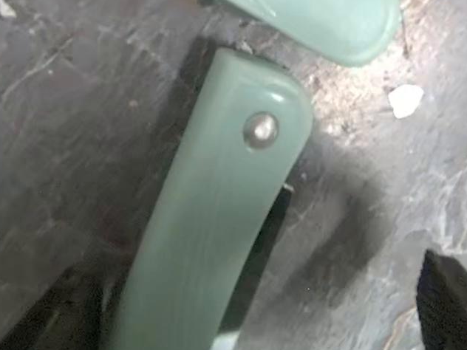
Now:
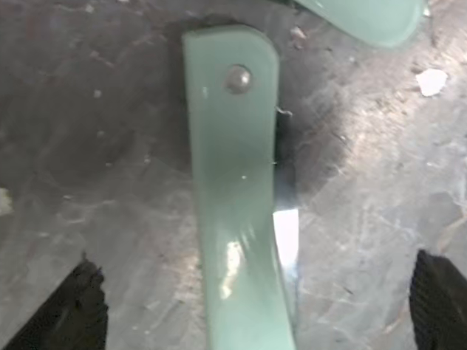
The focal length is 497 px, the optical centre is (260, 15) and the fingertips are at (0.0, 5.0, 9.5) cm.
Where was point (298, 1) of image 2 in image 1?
[248, 11]
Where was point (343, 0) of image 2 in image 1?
[305, 7]
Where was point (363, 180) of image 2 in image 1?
[328, 225]
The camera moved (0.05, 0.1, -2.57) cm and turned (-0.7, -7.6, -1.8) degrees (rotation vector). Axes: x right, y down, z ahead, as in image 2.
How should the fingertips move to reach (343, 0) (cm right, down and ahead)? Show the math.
Match in image 1: (305, 7)
Lens distortion: small
Without the rotation = (305, 7) rotated by (0.7, 7.6, 1.8) degrees = (373, 3)
Shift in x = 373 − 343 = 30 px
Pixels from centre = 373 − 260 = 113 px
Depth = (focal length × move right − pixels from centre × move ahead) / shift = (497 × 0.05 − 113 × (-2.57)) / 30 = (24.85 − (-290.41)) / 30 = 315.26 / 30 = 10.5 cm
Right of the camera = (x − centre x) × depth / focal length = (343 − 260) × 10.5 / 497 = 1.8 cm
Down from the camera = (y − centre y) × depth / focal length = (0 − 15) × 10.5 / 497 = -0.3 cm
From the fingertips = (right, down, depth) − fingertips = (1.8, -0.3, 10.5) − (0.0, 5.0, 9.5) = (1.8, -5.3, 1.0) cm
Between the fingers? no
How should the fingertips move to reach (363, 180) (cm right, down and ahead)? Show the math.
Match in image 1: (328, 225)
Lens distortion: small
Without the rotation = (328, 225) rotated by (0.7, 7.6, 1.8) degrees = (389, 226)
Shift in y = 226 − 180 = 46 px
Pixels from centre = 226 − 15 = 211 px
Depth = (focal length × move down − pixels from centre × move ahead) / shift = (497 × 0.1 − 211 × (-2.57)) / 46 = (49.7 − (-542.27)) / 46 = 591.97 / 46 = 12.9 cm
Right of the camera ≈ 2.7 cm
Down from the camera ≈ 4.0 cm
From the fingertips = (right, down, depth) − fingertips = (2.7, 4.0, 12.9) − (0.0, 5.0, 9.5) = (2.7, -1.0, 3.4) cm
Between the fingers? no
